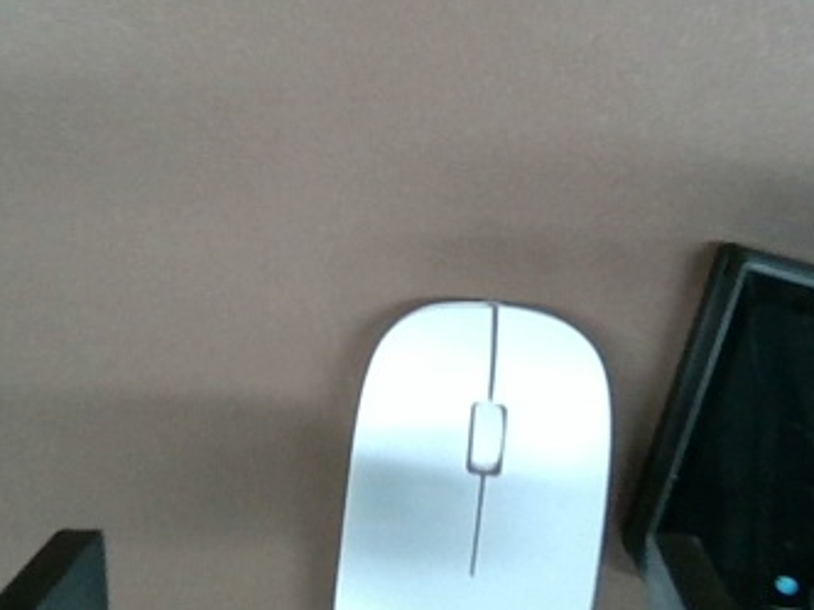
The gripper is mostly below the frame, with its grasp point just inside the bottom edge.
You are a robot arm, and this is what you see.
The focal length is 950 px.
Which way must you shift to be aligned with the mouse at column 476, row 525: left or right?
right
What is the distance between the camera and the mouse at column 476, row 525 in inches? Round it.
8 inches
